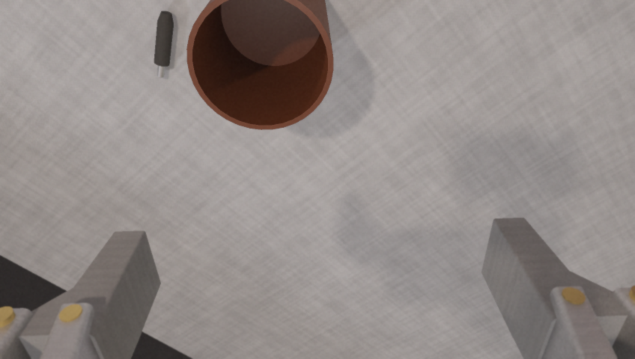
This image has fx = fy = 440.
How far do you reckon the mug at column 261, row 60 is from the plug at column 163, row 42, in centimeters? About 7.0 cm.
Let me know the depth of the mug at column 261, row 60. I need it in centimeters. About 32.9 cm.
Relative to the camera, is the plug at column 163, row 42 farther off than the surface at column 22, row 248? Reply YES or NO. NO.
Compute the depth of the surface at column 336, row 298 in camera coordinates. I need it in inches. About 19.5 in.
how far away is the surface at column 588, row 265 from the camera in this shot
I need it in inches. About 18.6 in.
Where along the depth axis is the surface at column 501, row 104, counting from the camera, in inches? About 14.1 in.
